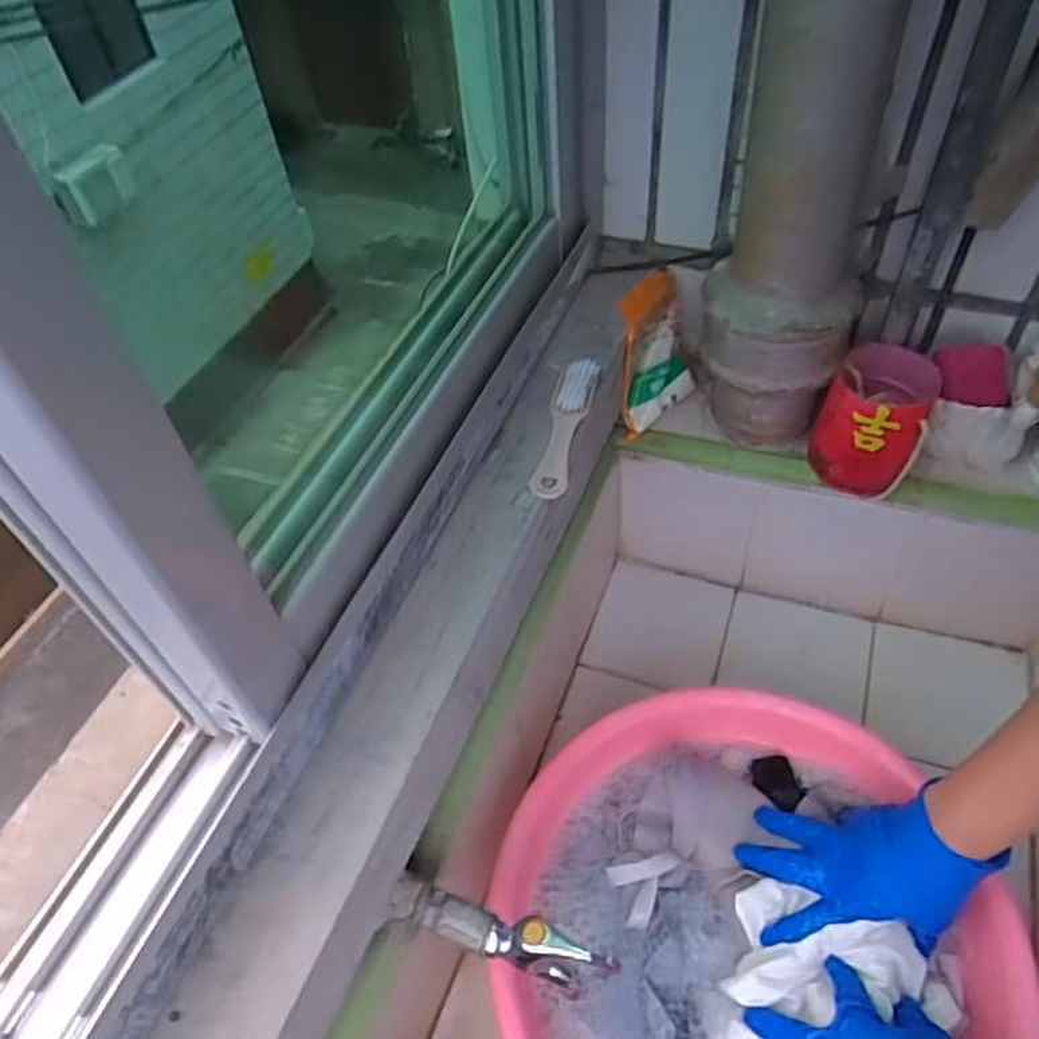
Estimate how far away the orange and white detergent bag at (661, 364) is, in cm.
84.0
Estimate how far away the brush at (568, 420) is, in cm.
70.4
